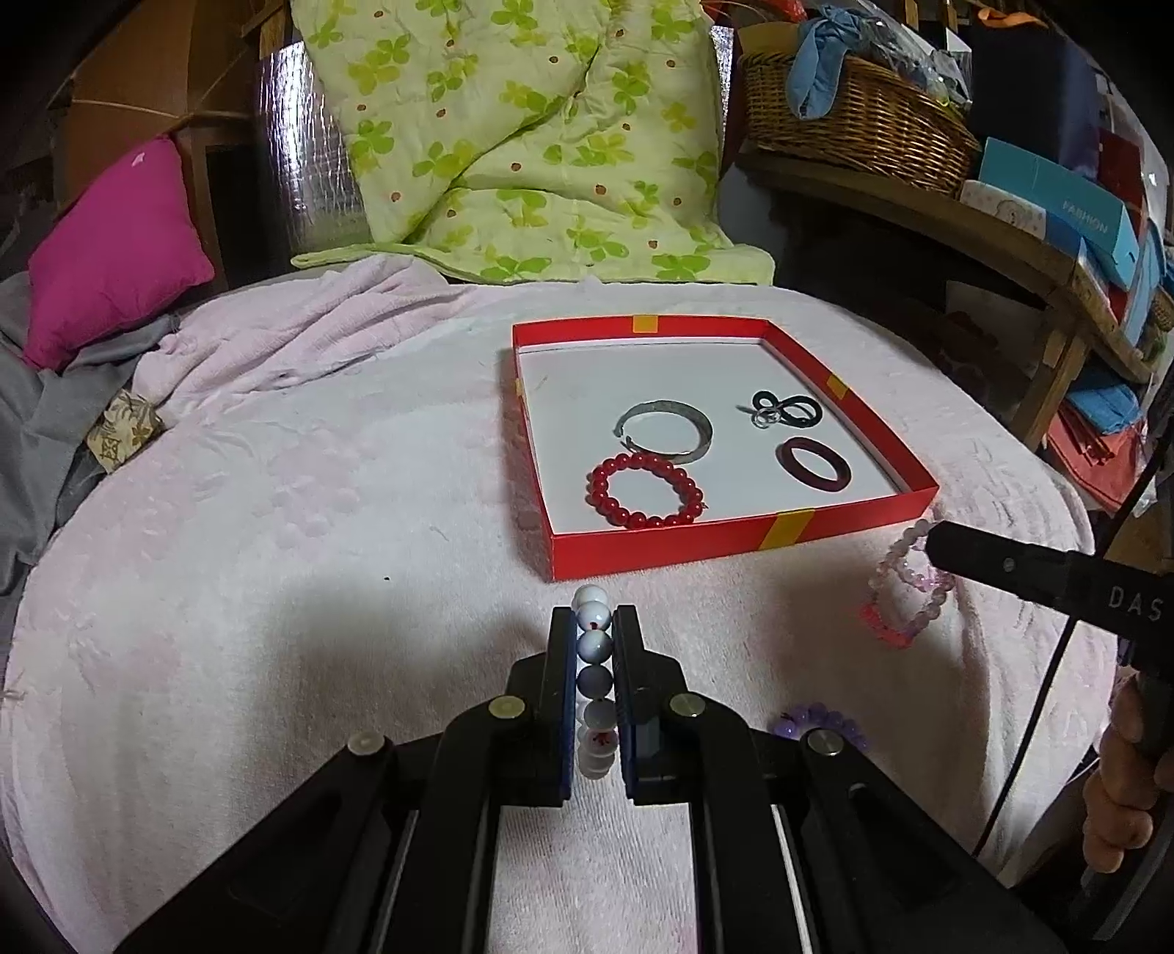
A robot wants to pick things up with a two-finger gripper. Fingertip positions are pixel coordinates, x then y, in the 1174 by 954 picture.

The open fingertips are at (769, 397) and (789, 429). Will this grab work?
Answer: Yes

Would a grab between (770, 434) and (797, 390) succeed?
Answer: No

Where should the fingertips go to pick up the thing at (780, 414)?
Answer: [[735, 407], [829, 413]]

